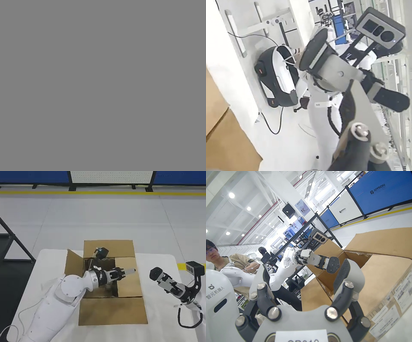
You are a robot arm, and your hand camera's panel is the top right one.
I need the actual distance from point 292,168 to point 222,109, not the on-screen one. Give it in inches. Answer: Somewhere around 102.0 in.
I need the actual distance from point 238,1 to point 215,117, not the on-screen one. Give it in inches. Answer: Somewhere around 77.8 in.
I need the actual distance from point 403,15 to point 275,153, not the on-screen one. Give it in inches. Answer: Somewhere around 274.4 in.
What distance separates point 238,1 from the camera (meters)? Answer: About 1.792 m from the camera.
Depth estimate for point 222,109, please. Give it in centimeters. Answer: Close to 24.6 cm.
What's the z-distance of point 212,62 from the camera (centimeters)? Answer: Looks like 43.9 cm.
